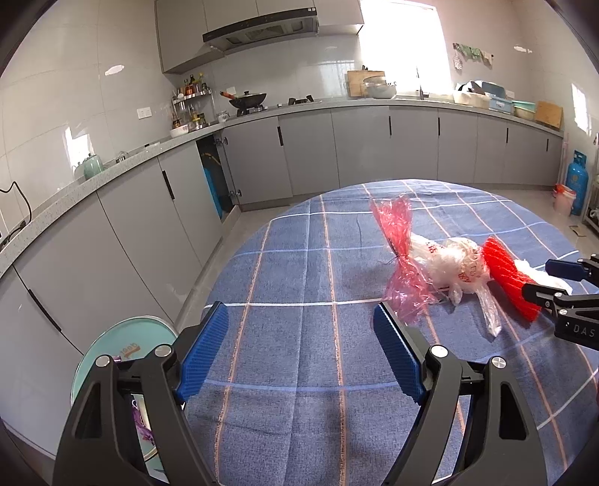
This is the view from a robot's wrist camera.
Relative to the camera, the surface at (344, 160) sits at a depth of 164 cm.
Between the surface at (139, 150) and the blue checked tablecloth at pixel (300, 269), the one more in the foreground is the blue checked tablecloth at pixel (300, 269).
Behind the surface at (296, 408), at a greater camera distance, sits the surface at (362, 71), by 143 cm.
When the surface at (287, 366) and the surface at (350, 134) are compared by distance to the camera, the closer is the surface at (287, 366).
